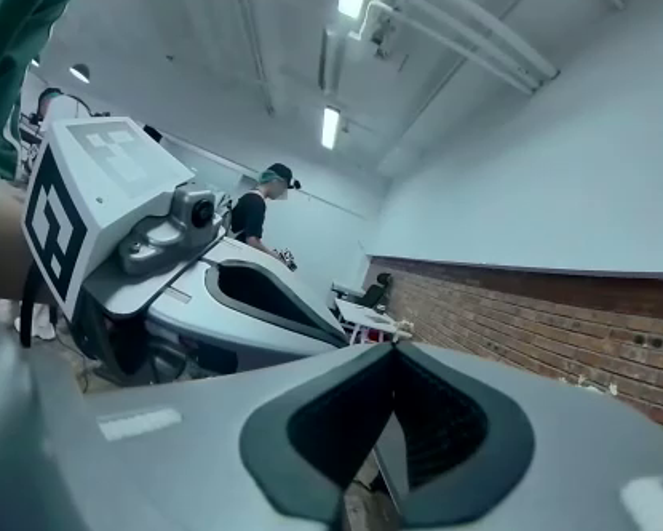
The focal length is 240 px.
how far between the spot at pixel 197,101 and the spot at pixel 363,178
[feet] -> 11.9 ft.
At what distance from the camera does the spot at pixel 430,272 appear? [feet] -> 7.3 ft.
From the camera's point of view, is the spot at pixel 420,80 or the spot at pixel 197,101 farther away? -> The spot at pixel 197,101.
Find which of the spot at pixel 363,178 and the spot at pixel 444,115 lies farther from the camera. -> The spot at pixel 363,178.
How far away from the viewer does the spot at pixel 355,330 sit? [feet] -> 6.5 ft.
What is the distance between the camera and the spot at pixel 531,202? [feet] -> 3.3 ft.
